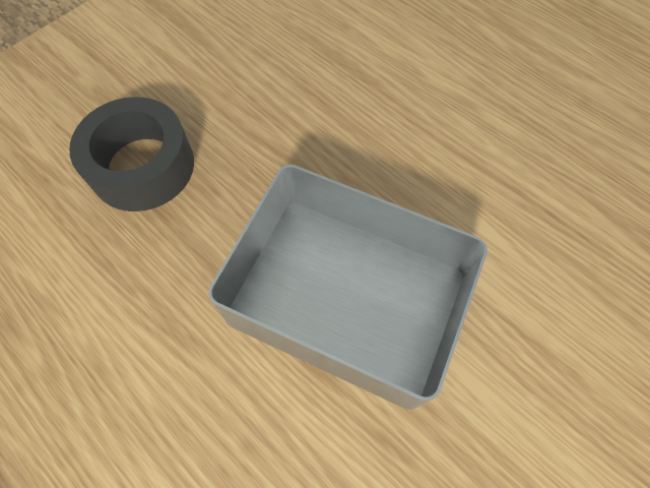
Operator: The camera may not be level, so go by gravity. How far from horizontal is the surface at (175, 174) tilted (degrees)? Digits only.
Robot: 90
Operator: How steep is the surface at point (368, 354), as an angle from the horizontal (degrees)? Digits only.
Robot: 0
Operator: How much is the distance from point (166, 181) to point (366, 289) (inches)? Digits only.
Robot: 9.2
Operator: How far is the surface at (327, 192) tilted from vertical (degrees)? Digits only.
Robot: 0
